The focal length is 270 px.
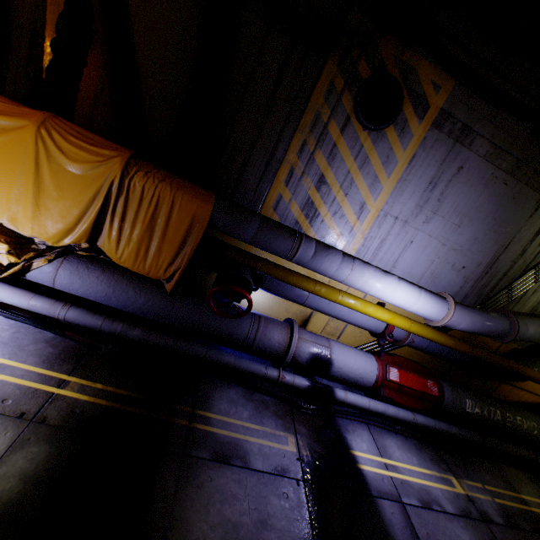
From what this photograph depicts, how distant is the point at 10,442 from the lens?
2398 mm

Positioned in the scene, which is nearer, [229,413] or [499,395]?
[229,413]

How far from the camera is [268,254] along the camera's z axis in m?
5.32

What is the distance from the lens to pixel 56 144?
10.7ft

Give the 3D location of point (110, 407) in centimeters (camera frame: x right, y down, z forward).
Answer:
(-180, 155, 305)

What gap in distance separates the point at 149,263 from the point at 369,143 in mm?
4175

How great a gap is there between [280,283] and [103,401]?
9.73 ft

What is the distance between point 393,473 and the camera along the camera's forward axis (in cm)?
398

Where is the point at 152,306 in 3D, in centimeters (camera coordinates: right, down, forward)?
(-181, 56, 415)

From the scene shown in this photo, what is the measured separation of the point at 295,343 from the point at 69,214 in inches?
150

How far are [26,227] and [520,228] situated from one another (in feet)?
28.0

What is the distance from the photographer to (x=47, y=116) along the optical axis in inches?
128

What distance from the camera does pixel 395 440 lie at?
4.65 metres

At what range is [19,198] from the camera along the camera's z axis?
340 centimetres

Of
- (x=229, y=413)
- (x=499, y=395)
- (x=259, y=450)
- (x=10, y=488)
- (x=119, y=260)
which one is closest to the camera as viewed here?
(x=10, y=488)

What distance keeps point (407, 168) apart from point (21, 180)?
19.2 ft

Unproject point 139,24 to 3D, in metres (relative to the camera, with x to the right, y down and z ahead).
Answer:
(-1.88, -3.53, 3.89)

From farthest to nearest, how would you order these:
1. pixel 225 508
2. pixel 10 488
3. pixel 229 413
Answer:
pixel 229 413 > pixel 225 508 > pixel 10 488

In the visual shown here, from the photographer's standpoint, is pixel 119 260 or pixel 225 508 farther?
pixel 119 260

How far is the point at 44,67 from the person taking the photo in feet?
13.1

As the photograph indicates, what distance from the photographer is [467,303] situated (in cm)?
612

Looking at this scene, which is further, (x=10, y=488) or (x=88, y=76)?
(x=88, y=76)

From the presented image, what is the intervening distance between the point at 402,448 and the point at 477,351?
240cm
